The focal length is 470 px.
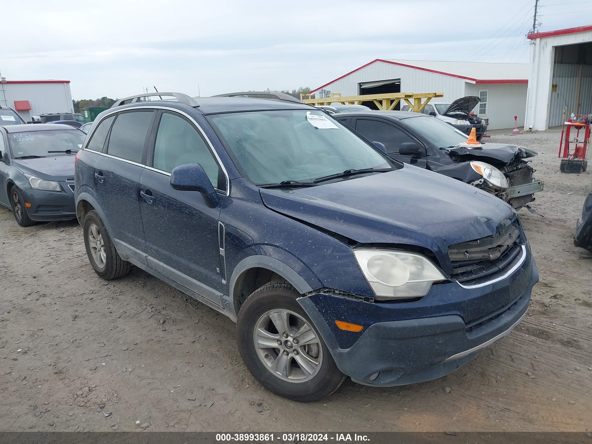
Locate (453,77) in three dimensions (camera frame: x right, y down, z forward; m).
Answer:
(9.47, -8.72, 28.20)

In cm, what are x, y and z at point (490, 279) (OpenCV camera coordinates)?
(115, 34, 275)

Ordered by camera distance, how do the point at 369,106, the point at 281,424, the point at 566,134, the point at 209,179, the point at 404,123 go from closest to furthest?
the point at 281,424 → the point at 209,179 → the point at 404,123 → the point at 566,134 → the point at 369,106

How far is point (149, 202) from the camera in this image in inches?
152

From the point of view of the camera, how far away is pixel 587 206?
5262 mm

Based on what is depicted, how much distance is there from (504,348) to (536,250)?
2.60 meters

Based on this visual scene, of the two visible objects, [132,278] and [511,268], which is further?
[132,278]

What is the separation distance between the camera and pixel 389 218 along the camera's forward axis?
2721 millimetres

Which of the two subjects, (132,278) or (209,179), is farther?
(132,278)

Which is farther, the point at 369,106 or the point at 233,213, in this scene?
the point at 369,106

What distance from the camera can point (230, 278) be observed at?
10.4 feet

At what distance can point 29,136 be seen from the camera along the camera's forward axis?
8391 millimetres

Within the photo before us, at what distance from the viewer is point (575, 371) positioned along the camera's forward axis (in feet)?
10.5

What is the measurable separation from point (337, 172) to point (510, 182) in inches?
154

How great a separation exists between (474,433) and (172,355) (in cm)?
219

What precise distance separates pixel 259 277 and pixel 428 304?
1.18 metres

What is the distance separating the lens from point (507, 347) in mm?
3516

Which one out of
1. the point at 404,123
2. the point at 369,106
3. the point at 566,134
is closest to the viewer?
the point at 404,123

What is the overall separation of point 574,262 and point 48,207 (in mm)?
7334

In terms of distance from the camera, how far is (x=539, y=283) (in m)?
4.66

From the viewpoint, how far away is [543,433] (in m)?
2.63

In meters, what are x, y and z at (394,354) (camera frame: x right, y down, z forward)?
(0.52, 0.70, 2.49)

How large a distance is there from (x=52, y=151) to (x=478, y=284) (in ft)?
26.2
